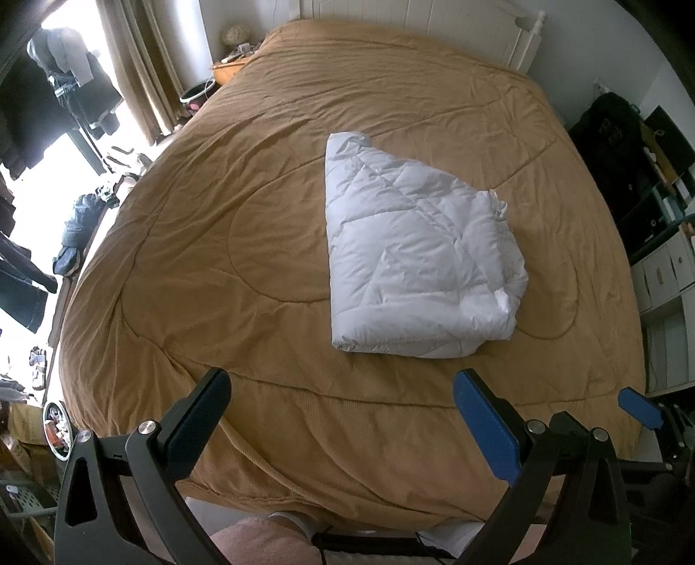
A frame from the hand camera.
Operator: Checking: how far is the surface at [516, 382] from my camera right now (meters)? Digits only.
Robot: 0.385
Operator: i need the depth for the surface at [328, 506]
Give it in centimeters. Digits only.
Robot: 30.6
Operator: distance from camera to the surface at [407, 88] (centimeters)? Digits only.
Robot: 71.9
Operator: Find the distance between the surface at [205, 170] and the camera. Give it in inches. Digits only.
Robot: 20.8
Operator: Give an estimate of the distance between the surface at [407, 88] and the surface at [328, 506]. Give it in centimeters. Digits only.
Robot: 114.1
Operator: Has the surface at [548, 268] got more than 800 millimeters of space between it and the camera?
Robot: No.
